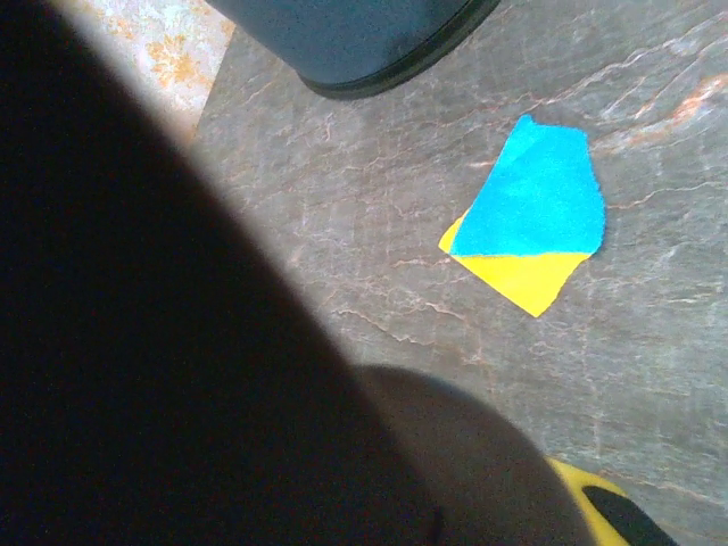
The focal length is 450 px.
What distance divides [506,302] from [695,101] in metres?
0.111

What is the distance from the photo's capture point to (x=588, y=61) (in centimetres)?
21.2

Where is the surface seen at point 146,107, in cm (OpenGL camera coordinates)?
(-24.5, 17.8, -48.6)

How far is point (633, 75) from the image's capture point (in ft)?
0.645

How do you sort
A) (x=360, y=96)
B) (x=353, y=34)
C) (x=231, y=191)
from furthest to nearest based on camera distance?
(x=231, y=191) → (x=360, y=96) → (x=353, y=34)

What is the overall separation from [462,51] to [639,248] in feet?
0.519

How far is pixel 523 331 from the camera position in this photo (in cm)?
20.0

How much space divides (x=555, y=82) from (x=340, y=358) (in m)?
0.189

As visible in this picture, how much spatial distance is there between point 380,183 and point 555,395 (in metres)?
0.160

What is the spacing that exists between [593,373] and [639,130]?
4.16 inches

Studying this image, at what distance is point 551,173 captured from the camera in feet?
0.685

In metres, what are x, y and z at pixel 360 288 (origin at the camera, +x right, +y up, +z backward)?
(-0.005, -0.012, -0.270)

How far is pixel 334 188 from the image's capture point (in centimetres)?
30.8

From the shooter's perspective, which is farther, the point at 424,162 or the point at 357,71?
the point at 357,71

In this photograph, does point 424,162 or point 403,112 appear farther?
point 403,112

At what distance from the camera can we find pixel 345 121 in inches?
12.57

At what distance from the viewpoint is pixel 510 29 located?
0.808 ft

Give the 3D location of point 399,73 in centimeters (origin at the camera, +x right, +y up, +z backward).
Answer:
(2.0, 12.5, -28.3)

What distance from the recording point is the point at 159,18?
1.542 feet

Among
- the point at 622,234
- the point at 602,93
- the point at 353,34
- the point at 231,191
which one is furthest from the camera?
the point at 231,191

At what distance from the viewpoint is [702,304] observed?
16.1 cm

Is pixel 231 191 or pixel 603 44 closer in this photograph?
pixel 603 44

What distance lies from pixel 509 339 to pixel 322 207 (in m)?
0.163
